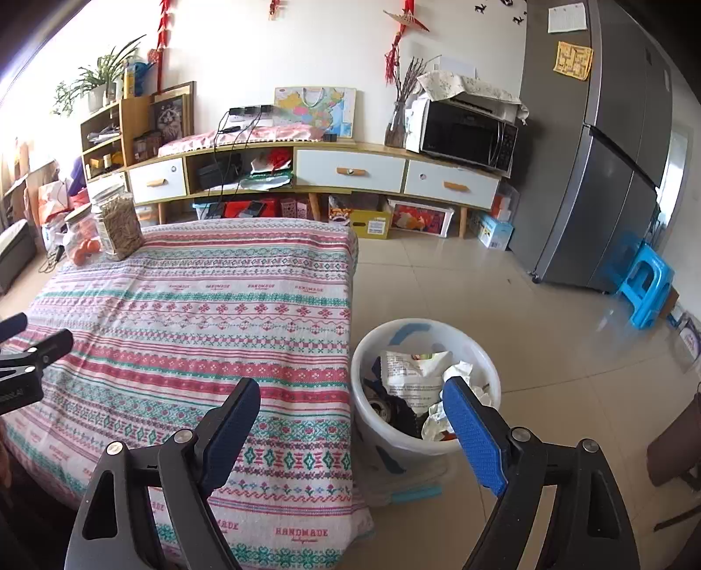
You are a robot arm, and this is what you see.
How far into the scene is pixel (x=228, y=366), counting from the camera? 10.6 inches
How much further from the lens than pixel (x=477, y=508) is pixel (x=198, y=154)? 22.6 inches
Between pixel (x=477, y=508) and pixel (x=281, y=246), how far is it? 26.3 inches
